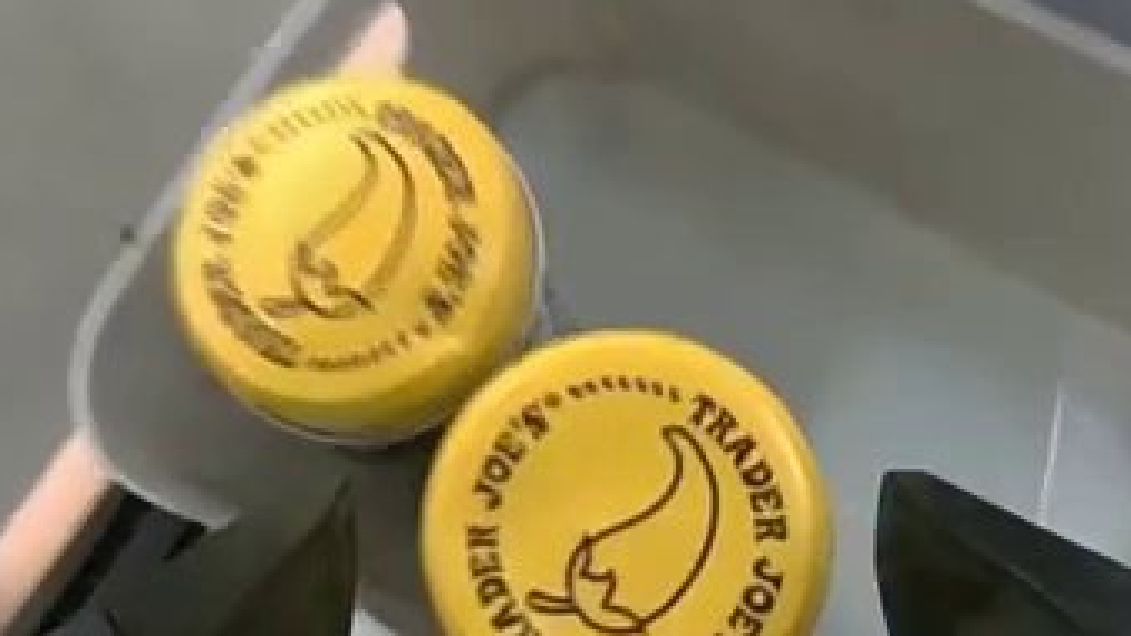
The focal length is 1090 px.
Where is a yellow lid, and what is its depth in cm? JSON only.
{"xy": [630, 530], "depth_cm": 12.3}
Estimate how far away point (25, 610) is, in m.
0.24
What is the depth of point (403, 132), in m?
0.14
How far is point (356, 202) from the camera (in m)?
0.14
